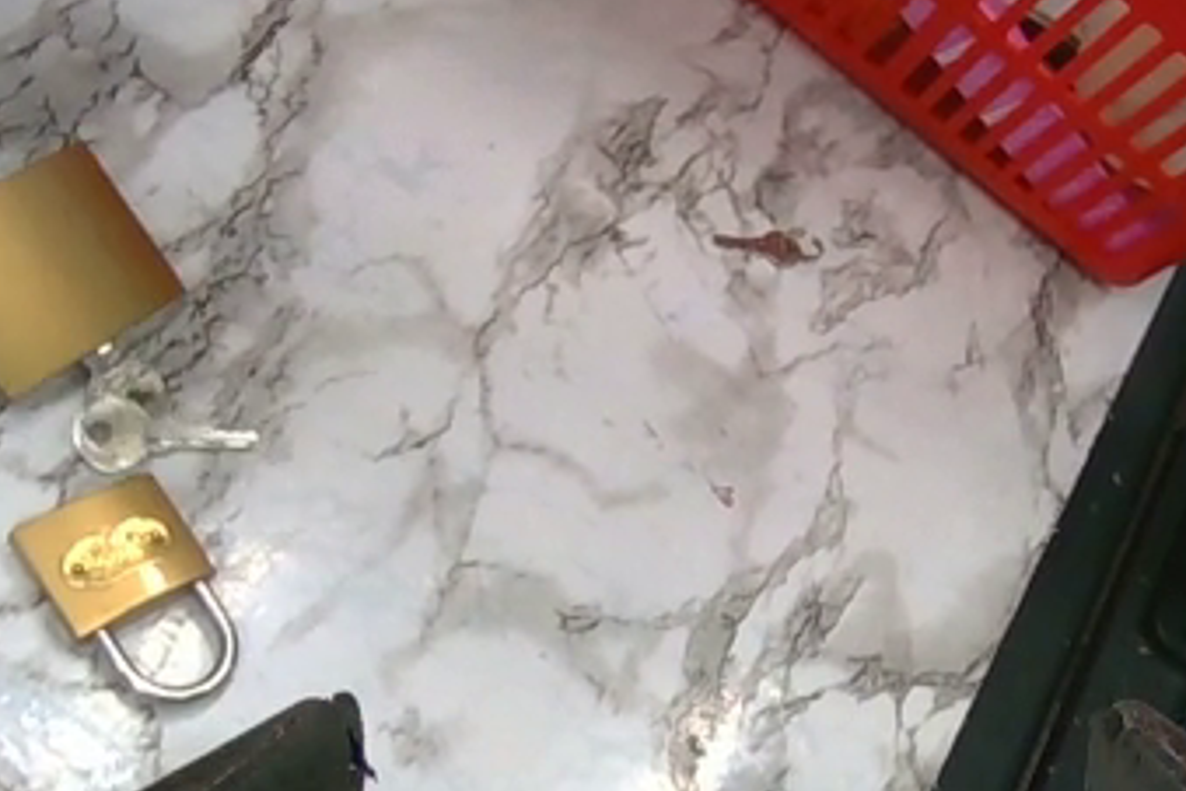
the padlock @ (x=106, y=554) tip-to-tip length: 56 millimeters.
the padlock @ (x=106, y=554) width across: 37 millimeters.
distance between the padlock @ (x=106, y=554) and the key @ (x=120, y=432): 40 millimeters.
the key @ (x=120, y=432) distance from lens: 357 millimeters.
